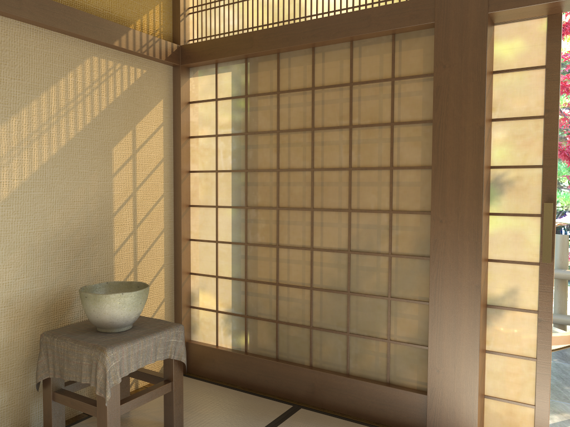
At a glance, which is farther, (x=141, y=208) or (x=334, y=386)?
(x=141, y=208)

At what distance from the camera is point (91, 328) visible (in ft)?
8.75

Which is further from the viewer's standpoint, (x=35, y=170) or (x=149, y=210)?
(x=149, y=210)

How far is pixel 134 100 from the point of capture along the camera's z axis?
325 cm

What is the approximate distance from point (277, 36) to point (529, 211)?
1.78m

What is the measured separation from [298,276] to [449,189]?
1107mm

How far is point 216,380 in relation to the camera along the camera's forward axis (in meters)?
3.49

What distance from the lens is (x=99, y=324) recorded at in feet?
8.39

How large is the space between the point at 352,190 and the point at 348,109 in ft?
1.59

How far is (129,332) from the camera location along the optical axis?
8.53ft

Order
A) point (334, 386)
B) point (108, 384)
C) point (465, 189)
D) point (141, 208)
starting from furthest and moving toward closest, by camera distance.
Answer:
point (141, 208) → point (334, 386) → point (465, 189) → point (108, 384)

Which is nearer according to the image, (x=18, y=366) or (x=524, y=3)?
(x=524, y=3)

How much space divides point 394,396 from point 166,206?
196 cm

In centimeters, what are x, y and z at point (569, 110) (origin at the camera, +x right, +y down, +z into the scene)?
(444, -161, 770)

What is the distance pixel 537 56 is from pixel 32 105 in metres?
2.65

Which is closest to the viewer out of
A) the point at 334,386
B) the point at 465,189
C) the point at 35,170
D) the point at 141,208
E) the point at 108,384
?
the point at 108,384

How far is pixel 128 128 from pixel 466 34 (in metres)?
2.09

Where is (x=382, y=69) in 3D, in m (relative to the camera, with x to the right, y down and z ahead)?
(0.56, -0.82, 2.82)

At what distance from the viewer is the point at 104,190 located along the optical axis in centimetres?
307

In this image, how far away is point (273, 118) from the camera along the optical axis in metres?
3.21

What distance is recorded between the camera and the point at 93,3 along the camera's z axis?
2961mm

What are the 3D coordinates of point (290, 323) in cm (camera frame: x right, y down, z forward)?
(4, 72, 320)

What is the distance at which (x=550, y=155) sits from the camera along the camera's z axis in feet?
8.13
